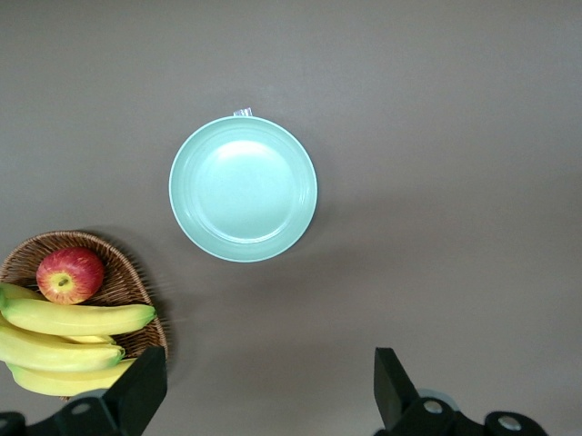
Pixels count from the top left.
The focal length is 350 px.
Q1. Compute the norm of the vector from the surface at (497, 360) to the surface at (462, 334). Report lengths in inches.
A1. Around 3.0 inches.

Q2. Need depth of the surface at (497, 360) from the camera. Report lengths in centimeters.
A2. Around 55.3 centimeters.

